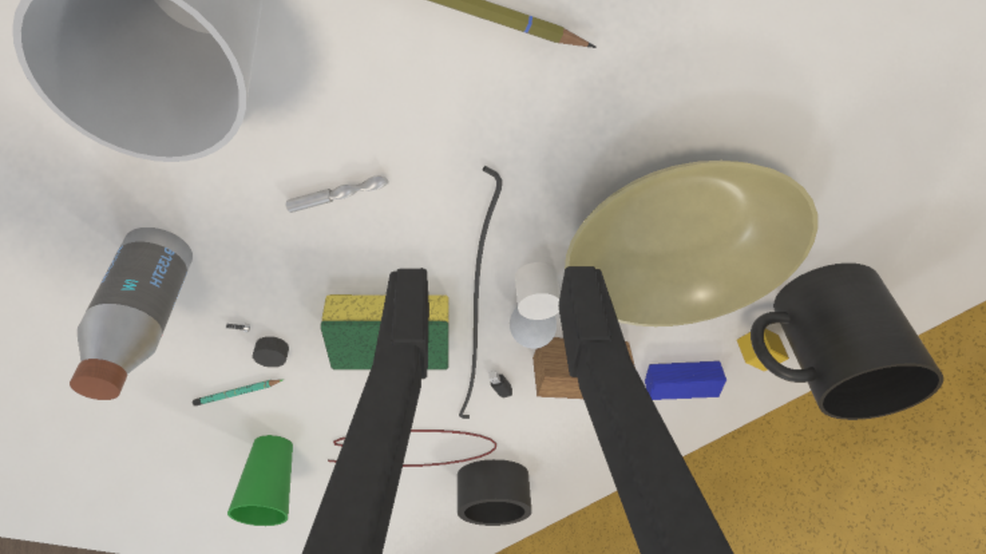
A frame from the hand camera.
Which way is the cap at (537, 291) from the gripper, left or right?
I'm going with right.
nearest to the jaws — the drill bit at (333, 194) or the bowl at (696, 241)?
The drill bit — that one's closer.
What's the approach-axis offset to the cup at (147, 43) from the fingertips (centimeters)?
Around 19.4 cm forward.
Let me know if the pencil at (458, 0) or the sponge at (361, 325) is nearer to the fingertips.
That's the pencil.
How far off are the gripper fingertips from the bottle at (129, 311) (centimeters)?
Approximately 34.2 cm.
